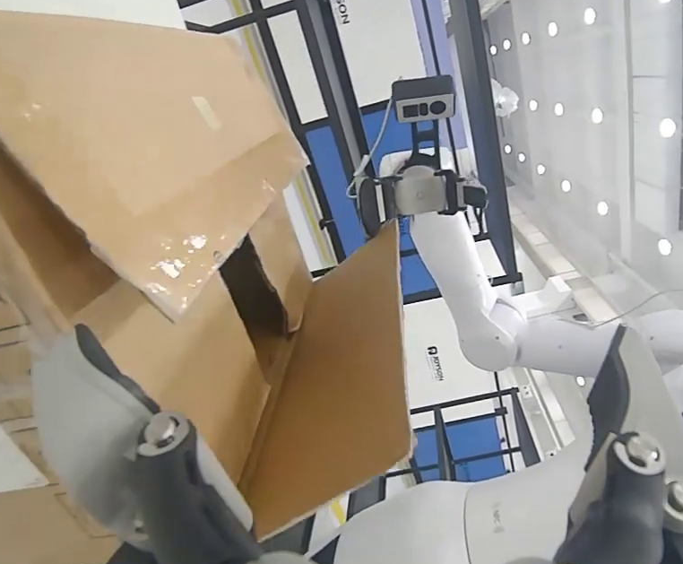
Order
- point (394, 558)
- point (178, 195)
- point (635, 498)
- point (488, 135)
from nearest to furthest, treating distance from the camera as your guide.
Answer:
point (635, 498), point (178, 195), point (394, 558), point (488, 135)

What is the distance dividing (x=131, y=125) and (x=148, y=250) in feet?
0.207

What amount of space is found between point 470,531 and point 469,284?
33.7 cm

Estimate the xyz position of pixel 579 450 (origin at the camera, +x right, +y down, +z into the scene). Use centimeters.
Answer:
(28.2, 20.1, 46.3)

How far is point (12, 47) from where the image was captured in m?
0.152

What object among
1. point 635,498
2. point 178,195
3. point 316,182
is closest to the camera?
point 635,498

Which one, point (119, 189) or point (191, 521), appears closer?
point (191, 521)

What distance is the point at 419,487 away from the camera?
557 millimetres

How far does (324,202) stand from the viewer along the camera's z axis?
129.05 inches

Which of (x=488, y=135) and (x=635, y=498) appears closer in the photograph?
(x=635, y=498)

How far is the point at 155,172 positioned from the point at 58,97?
0.138 feet

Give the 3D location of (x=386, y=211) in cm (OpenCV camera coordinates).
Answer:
(5.0, -7.8, 47.7)

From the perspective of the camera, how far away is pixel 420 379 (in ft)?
12.368

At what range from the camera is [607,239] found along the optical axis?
592.1 centimetres

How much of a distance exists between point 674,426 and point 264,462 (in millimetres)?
213

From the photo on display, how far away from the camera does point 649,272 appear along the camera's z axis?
530.8 cm

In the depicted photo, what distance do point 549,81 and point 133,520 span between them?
7437 millimetres

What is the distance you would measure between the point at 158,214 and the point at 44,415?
0.111m

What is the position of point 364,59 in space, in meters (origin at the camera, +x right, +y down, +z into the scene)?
(0.146, -1.411, 2.802)

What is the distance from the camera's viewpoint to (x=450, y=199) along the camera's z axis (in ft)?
1.522

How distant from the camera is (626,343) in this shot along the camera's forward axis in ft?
0.346

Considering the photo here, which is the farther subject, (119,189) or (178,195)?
(178,195)

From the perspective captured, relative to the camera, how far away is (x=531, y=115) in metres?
6.530
